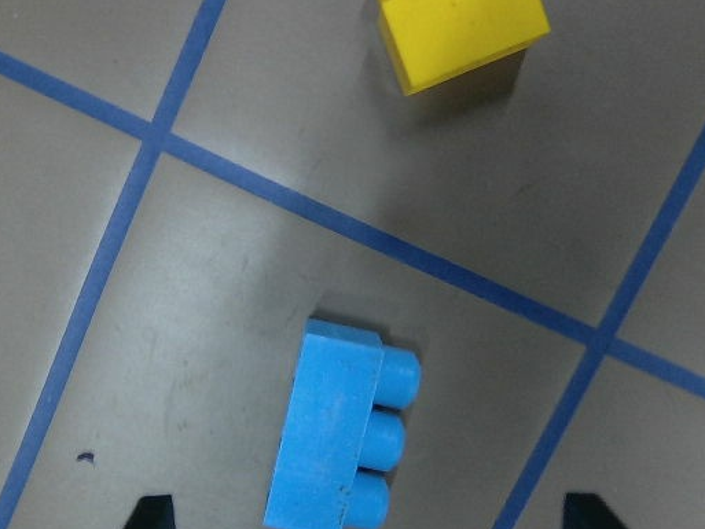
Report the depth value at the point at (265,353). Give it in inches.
12.5

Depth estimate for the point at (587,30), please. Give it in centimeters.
30.2

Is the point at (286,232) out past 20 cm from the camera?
Yes.

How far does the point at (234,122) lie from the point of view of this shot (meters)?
0.301

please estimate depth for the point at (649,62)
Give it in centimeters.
30.5

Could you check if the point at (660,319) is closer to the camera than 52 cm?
Yes.

